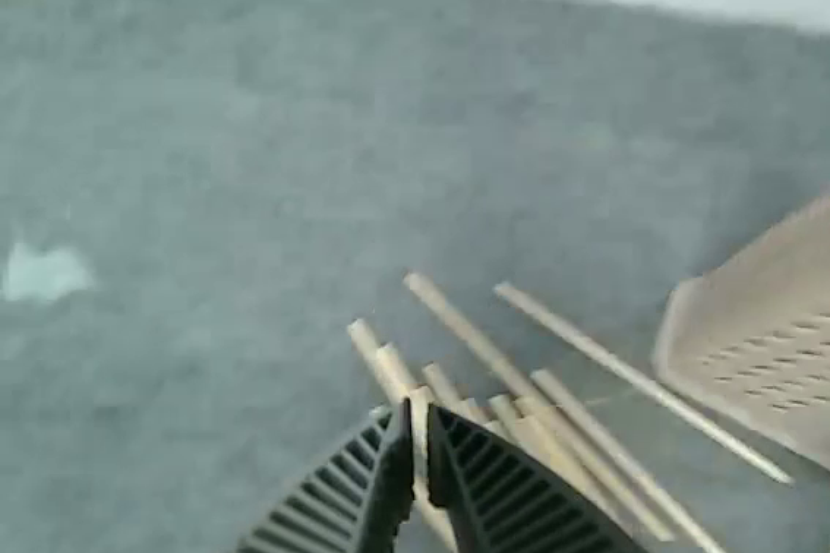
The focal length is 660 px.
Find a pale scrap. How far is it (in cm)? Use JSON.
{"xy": [44, 269], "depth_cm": 28.5}
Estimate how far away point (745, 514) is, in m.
0.332
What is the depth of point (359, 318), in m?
0.306
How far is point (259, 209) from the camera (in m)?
0.306
